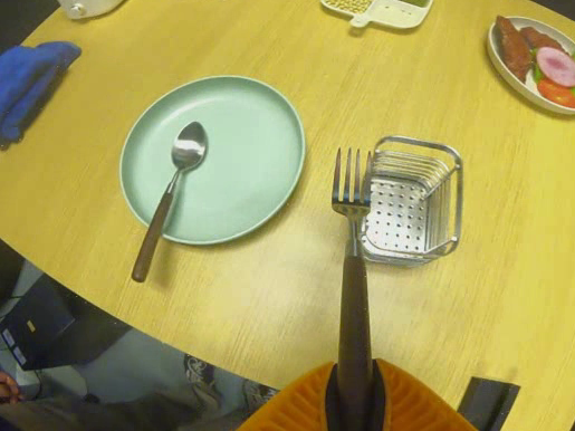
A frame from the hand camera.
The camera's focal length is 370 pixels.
the wooden table at pixel (x=542, y=274) observed depth: 31cm.
point (x=222, y=111) observed depth: 41cm.
point (x=322, y=126) observed depth: 39cm.
the spoon at pixel (x=168, y=198) observed depth: 35cm.
point (x=318, y=124) observed depth: 40cm.
the pale green plate at pixel (x=239, y=141) observed depth: 39cm.
distance the spoon at pixel (x=168, y=198) to the pale green plate at pixel (x=239, y=141): 11cm.
